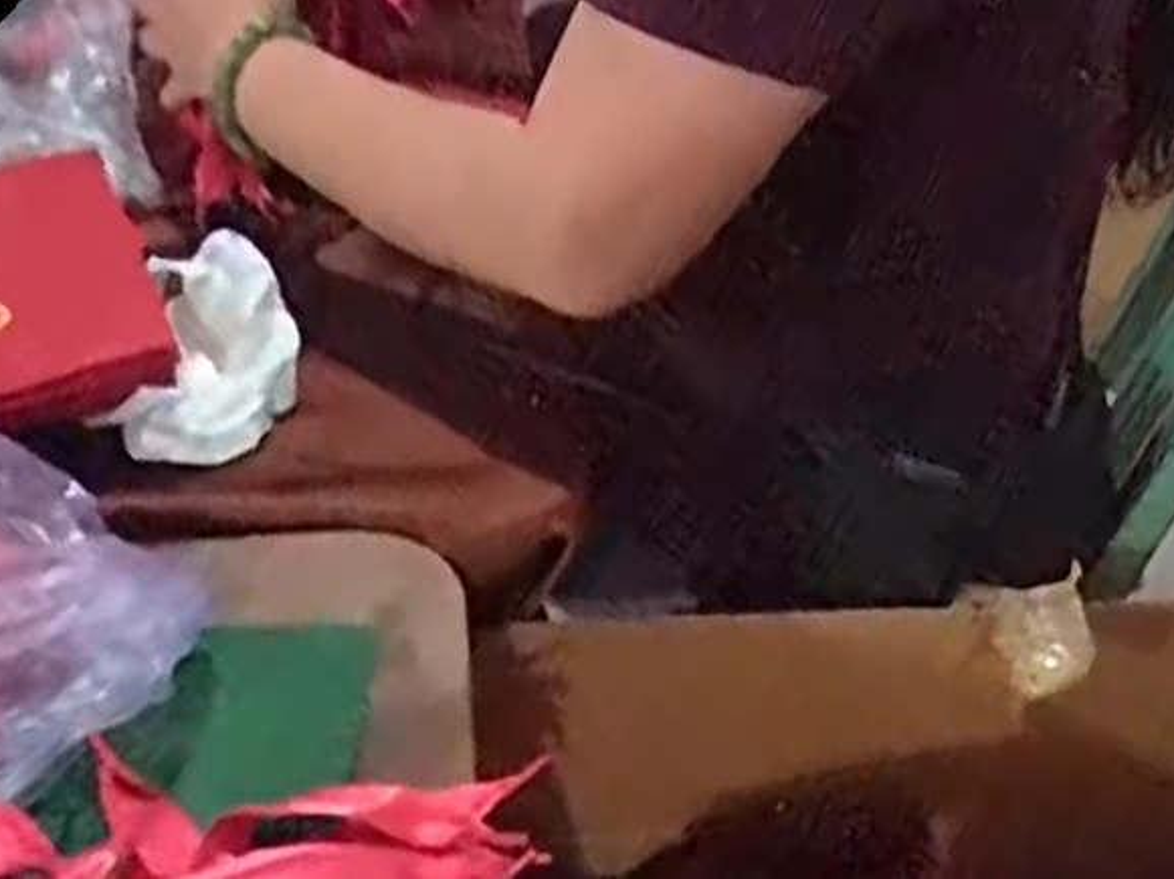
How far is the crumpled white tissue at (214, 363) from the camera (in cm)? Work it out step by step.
Opposite edges: (216, 230), (216, 466)
True span ≈ 10.7 cm
Span in pixels = 466 − 230 = 236 px
Focal length ≈ 1330 px
Depth = focal length × true span / span in pixels = 1330 × 10.7 / 236 = 60.3 cm
